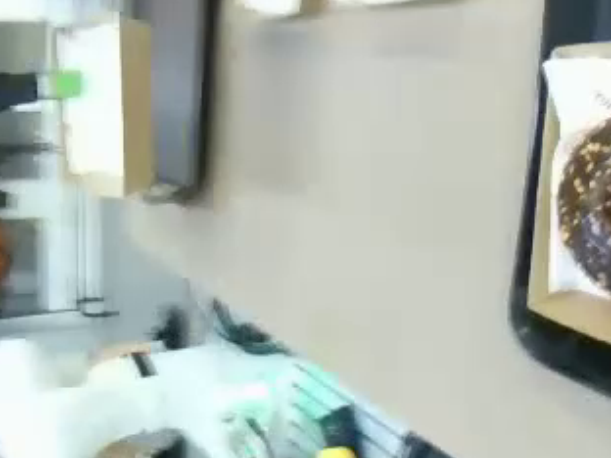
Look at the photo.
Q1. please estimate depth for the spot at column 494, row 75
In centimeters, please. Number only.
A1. 44

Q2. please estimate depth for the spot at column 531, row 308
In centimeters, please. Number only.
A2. 39

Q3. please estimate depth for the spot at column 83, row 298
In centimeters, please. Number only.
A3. 426

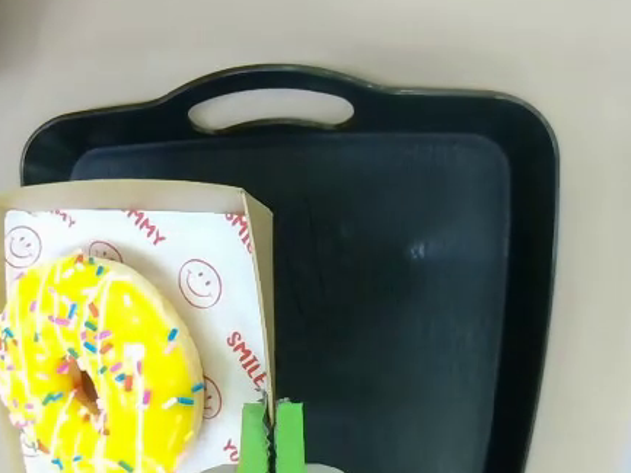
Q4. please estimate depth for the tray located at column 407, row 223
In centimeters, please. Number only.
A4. 28

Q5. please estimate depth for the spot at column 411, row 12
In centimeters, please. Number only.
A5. 26

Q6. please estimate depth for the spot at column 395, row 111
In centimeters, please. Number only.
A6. 26

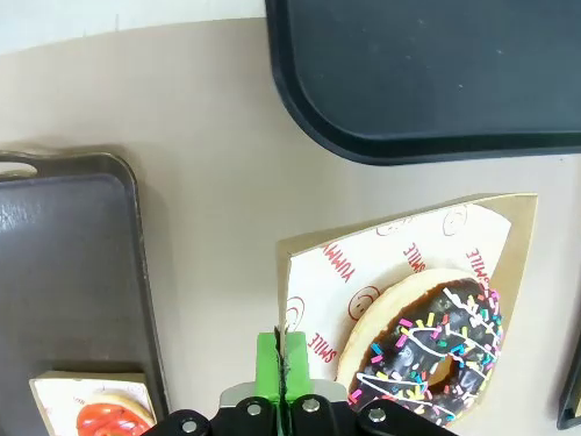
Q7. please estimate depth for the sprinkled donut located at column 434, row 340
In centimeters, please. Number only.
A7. 16

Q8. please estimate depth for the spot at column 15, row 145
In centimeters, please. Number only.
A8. 33

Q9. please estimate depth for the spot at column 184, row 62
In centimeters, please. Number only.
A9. 33

